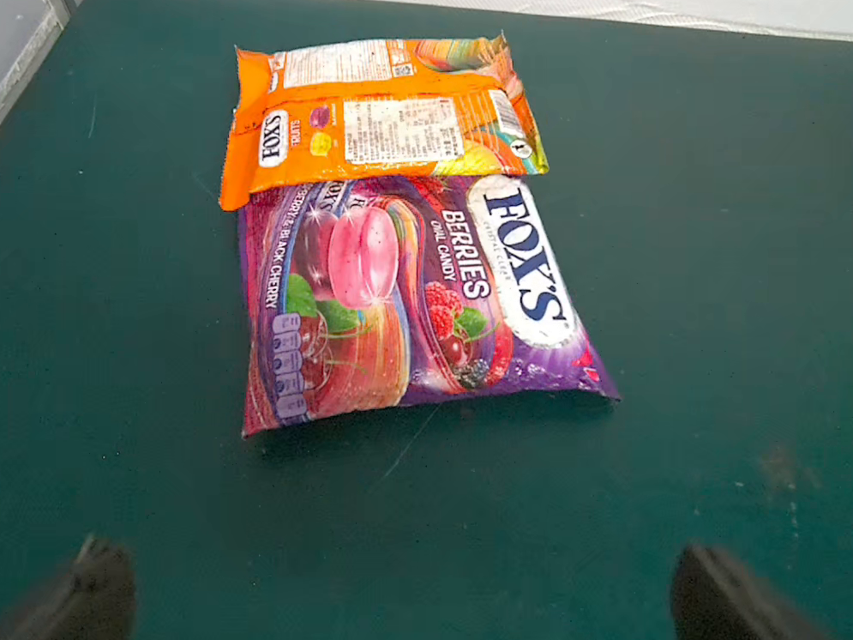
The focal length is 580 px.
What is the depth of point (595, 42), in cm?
38.7
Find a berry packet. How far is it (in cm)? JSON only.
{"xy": [409, 302], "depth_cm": 24.1}
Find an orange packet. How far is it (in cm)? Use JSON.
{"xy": [363, 109], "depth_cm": 30.7}
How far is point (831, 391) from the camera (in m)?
0.25
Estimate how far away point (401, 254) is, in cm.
25.5
